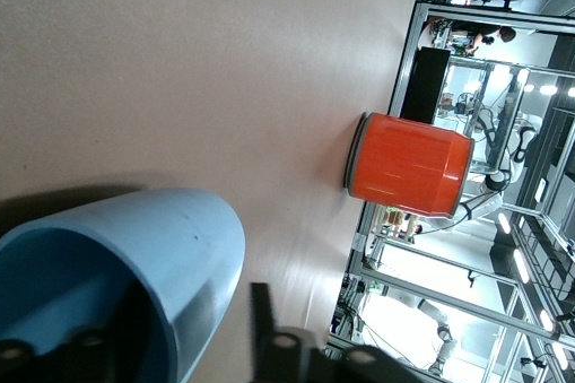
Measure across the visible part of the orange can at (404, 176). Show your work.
Real size ≈ 16.4 cm
Opposite edges: (396, 207), (419, 122)
Apparent size = sqrt((419 - 396)^2 + (207 - 122)^2) = 88 px
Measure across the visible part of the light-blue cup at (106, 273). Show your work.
Real size ≈ 7.3 cm
Opposite edges: (21, 225), (212, 334)
Apparent size = sqrt((212 - 21)^2 + (334 - 225)^2) = 220 px
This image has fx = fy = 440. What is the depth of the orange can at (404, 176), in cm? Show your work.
Depth = focal length * real size / apparent size = 440 * 16.4 / 88 = 82.0 cm
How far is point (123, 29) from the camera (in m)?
0.182
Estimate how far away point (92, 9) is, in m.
0.163
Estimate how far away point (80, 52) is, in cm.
16.3
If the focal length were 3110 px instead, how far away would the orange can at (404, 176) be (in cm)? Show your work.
Depth = focal length * real size / apparent size = 3110 * 16.4 / 88 = 579.6 cm
